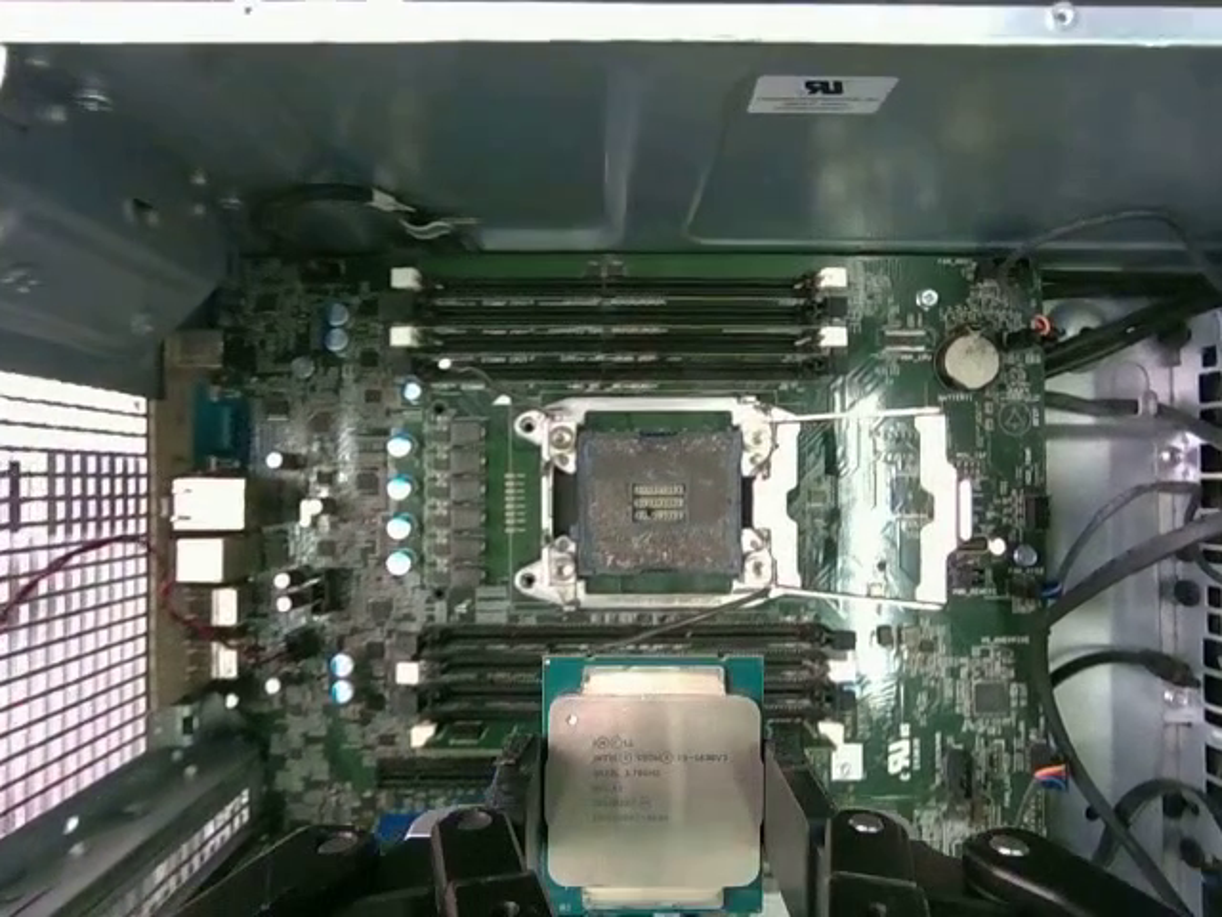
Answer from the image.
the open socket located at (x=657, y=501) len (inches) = 5.5
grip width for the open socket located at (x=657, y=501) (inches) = 2.8
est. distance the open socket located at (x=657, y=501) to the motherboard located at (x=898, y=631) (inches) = 3.9
